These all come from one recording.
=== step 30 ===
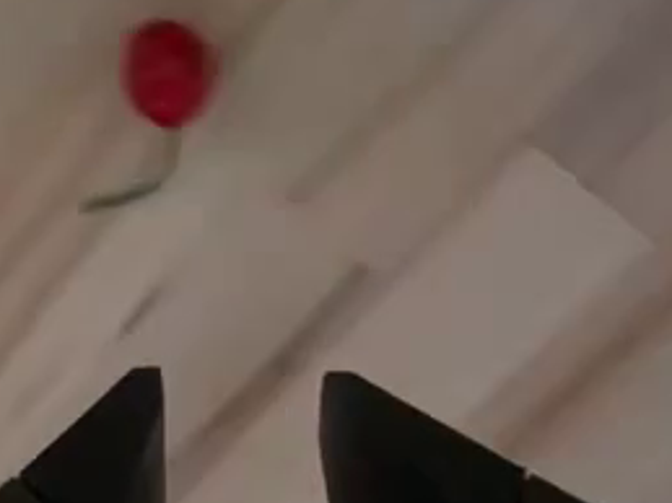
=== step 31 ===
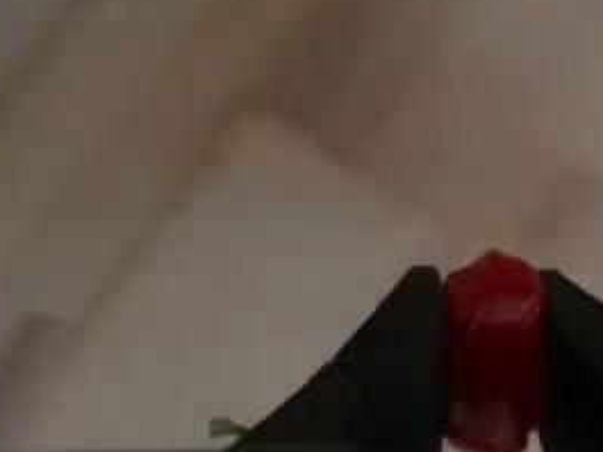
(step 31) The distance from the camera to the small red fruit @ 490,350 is 3.6 inches.
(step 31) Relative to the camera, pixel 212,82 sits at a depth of 5.0 inches.
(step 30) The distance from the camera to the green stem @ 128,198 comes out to 8.9 inches.
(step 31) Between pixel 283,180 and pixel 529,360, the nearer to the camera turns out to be pixel 529,360.
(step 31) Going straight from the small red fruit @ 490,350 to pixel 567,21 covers 2.6 inches.
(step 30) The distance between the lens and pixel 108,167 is 8.8 inches.
